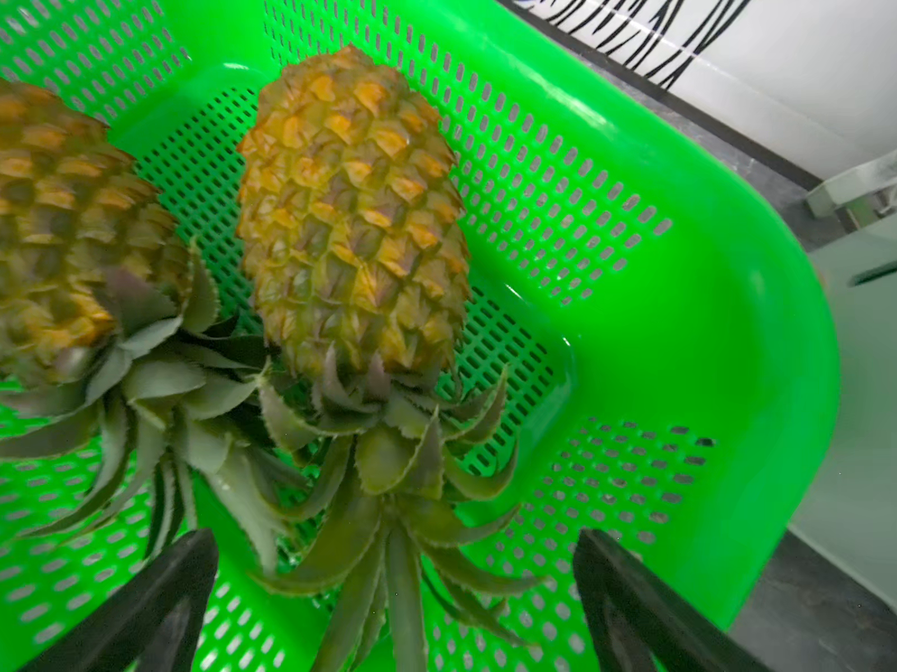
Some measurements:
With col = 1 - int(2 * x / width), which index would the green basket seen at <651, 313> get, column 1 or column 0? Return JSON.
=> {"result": "column 0"}
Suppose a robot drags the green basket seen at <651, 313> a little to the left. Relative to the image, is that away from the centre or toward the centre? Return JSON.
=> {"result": "toward the centre"}
